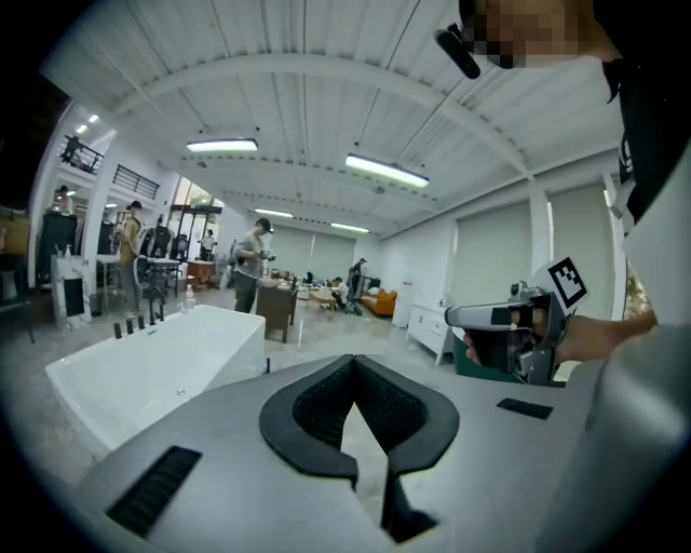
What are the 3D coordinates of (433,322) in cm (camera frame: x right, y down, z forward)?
(136.8, 75.7, 243.8)

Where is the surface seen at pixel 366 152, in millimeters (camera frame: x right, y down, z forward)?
(261, -1861, 2125)

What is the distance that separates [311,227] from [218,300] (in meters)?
3.489

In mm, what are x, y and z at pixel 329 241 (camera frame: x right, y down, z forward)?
(-652, -1164, 5410)

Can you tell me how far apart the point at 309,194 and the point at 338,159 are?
180.5cm

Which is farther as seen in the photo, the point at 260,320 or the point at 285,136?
the point at 285,136

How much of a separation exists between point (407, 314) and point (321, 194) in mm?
3722

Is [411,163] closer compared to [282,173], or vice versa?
[411,163]

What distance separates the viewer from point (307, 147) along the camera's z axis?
2.126 meters

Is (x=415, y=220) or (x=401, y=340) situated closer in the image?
(x=401, y=340)

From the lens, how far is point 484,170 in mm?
1760

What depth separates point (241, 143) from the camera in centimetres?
158.3

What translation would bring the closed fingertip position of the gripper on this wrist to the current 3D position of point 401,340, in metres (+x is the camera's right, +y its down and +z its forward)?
(1.013, 1.227, 2.912)

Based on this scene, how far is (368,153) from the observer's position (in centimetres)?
213.8

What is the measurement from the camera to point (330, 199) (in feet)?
13.393

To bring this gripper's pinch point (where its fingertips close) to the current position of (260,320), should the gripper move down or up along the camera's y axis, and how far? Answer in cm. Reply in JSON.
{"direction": "down", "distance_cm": 36.4}

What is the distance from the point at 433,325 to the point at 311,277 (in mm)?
4042

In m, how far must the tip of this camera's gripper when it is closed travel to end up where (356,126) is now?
2.466

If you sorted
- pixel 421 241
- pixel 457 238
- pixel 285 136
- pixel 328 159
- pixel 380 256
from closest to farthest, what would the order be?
pixel 285 136
pixel 328 159
pixel 457 238
pixel 421 241
pixel 380 256

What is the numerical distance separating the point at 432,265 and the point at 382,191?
1.998 meters

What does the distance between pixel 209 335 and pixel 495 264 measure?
3520 millimetres

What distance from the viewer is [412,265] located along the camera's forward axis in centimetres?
419.3

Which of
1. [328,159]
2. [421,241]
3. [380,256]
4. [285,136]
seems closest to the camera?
[285,136]

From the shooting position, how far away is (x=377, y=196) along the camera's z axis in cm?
352.3

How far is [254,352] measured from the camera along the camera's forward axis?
3.857 feet

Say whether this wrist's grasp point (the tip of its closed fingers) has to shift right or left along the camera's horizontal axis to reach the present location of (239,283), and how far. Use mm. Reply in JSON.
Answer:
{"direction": "left", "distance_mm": 1535}

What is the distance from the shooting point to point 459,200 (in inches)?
100.29
